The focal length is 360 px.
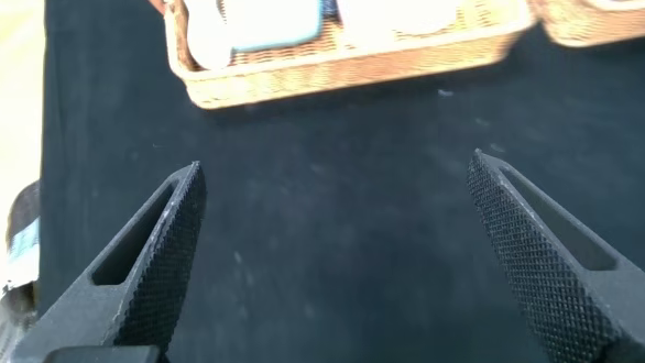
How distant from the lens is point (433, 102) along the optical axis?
44.8 cm

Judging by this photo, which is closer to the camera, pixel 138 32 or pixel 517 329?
pixel 517 329

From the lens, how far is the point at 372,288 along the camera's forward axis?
37.8 cm

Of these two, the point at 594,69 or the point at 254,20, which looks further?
the point at 594,69

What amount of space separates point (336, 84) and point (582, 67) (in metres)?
0.325

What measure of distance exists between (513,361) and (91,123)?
1.782ft

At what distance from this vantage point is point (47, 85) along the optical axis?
1.446 ft

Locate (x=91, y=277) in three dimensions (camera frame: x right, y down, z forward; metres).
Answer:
(-0.049, 0.021, 0.074)

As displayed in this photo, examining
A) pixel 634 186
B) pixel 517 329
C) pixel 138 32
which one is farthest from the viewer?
pixel 138 32

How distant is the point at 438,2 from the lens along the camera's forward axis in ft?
1.490

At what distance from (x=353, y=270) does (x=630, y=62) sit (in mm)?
453

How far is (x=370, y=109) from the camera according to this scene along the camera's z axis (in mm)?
440

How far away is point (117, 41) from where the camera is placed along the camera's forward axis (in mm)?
460

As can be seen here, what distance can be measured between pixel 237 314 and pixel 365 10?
383 mm

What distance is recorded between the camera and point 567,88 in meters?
0.460

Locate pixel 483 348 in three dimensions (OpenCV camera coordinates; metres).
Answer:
(0.163, 0.169, 0.364)

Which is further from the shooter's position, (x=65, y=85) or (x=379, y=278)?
(x=65, y=85)

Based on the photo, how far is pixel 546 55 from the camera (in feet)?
1.548

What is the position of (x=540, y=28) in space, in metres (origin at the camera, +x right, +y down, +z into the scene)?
(0.289, -0.203, 0.478)

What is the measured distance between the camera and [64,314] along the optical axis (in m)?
0.066

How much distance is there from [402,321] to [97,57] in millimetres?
496

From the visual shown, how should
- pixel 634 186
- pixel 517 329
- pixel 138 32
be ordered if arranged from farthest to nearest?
pixel 138 32 > pixel 634 186 > pixel 517 329

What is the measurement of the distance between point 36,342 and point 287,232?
33.4 cm
